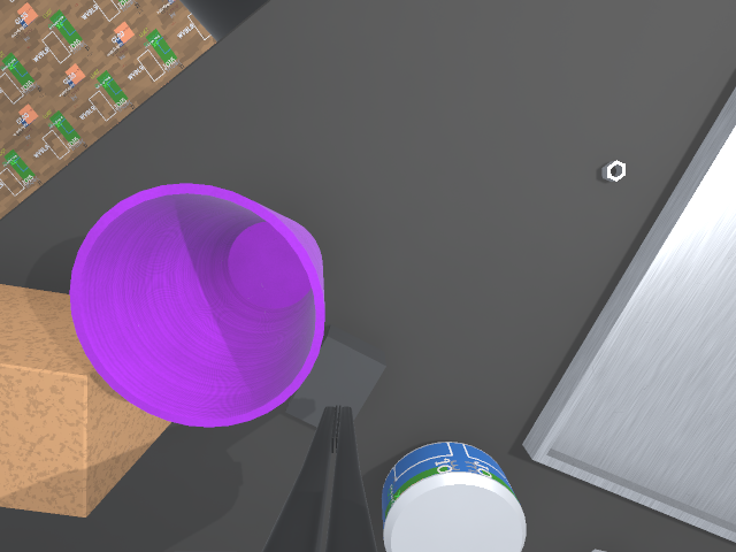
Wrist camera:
Euclidean distance the nut at column 619, row 170 to the block at column 338, row 376: 0.196 m.
which nearer point column 508, row 151 or the box at column 59, row 412: The box at column 59, row 412.
spatial distance point column 125, row 105 to the can at column 450, row 503: 1.038 m.
nearer of the cup at column 199, row 304 and the block at column 338, row 376: The cup.
estimated 3D distance, the box at column 59, row 412 to the cup at column 199, row 304: 0.065 m.
the nut at column 619, row 170 vs point column 130, row 543 farther: Point column 130, row 543.
